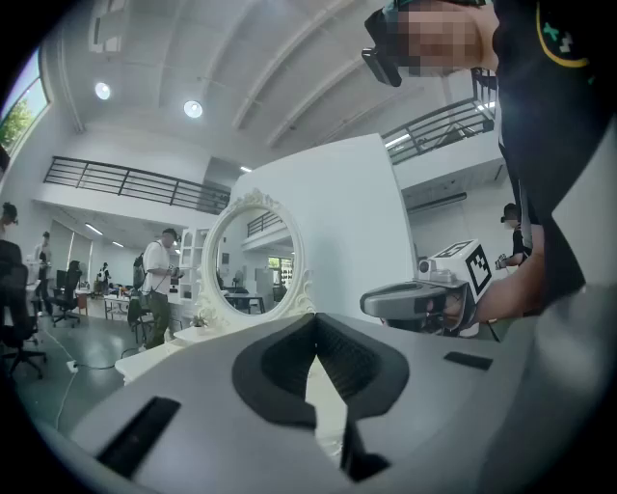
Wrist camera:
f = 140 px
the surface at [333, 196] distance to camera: 103.3 cm
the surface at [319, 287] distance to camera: 97.5 cm
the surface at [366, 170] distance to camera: 85.8 cm
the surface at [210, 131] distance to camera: 331.1 cm
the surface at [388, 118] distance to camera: 334.2 cm
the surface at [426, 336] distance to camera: 5.5 cm
